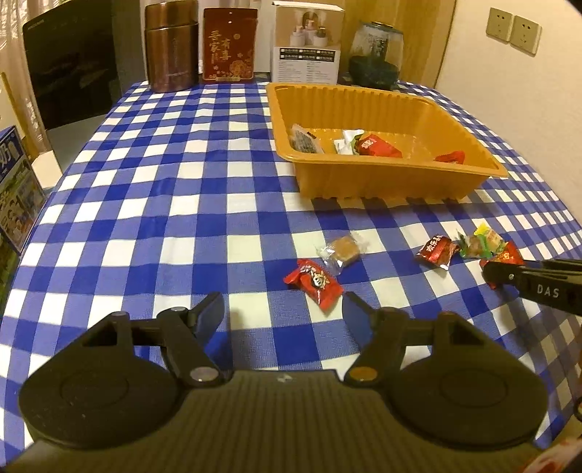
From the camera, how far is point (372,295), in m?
0.198 m
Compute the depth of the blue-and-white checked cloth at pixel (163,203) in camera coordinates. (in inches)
9.7 in
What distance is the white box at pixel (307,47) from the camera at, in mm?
441 mm
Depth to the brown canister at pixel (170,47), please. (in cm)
39.9 cm
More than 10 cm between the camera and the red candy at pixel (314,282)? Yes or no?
yes
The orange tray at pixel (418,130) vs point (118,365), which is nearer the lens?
point (118,365)
